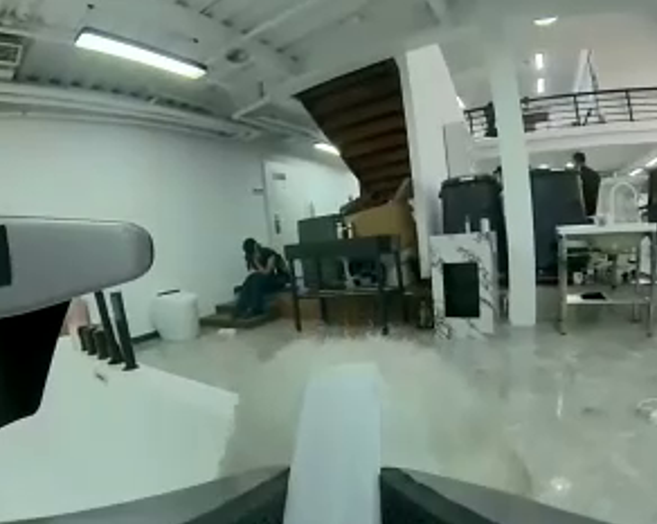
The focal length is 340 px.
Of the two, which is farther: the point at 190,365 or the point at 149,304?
the point at 149,304

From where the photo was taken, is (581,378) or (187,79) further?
(187,79)

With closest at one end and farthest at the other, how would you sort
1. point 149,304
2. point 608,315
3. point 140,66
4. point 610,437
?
point 610,437 < point 608,315 < point 140,66 < point 149,304

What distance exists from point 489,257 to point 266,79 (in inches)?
127.55

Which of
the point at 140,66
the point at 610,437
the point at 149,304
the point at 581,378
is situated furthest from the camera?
the point at 149,304

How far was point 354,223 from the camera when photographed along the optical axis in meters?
3.33

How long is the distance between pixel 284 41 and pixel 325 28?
0.44 m

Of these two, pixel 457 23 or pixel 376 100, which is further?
pixel 376 100

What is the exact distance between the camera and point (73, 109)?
298.6 centimetres

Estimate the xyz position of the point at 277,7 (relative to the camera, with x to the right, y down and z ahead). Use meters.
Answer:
(-0.453, -2.221, 2.651)

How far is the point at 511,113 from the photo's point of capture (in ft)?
8.22

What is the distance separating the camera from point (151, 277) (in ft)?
12.64

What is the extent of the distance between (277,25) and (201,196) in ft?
7.87

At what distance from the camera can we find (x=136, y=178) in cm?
376.8

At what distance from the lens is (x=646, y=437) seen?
2.889 ft

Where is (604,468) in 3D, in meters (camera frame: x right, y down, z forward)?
(0.924, 0.671, 0.807)

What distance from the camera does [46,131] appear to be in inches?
115.01

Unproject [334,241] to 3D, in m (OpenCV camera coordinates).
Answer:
(0.049, -0.183, 3.033)

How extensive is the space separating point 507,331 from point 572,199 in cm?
133.6

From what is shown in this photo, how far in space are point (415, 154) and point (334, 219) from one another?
1111 mm

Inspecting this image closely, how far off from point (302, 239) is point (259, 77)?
2.03 m

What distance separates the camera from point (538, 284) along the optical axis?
2663 mm

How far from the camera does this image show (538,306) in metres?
2.62
